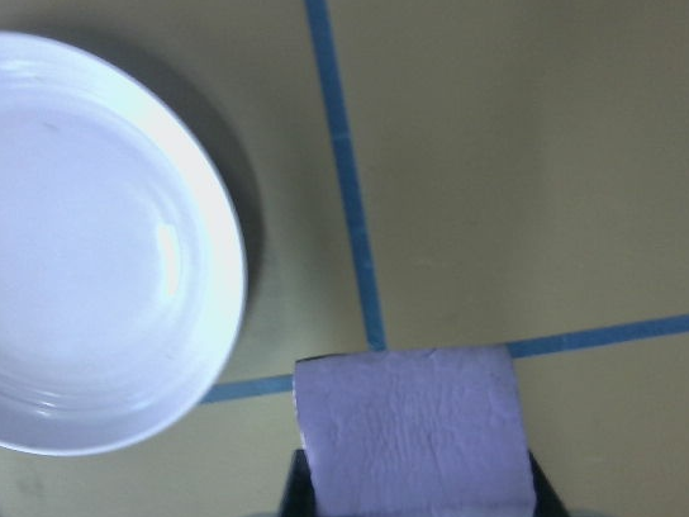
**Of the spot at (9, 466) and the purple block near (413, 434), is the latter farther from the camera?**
No.

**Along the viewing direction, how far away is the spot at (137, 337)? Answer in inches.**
12 in or so.

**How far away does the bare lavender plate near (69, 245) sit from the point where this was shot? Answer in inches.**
Around 12 in.

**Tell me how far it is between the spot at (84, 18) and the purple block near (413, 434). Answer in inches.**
The distance is about 10 in.

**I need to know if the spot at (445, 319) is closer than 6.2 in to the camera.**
No.

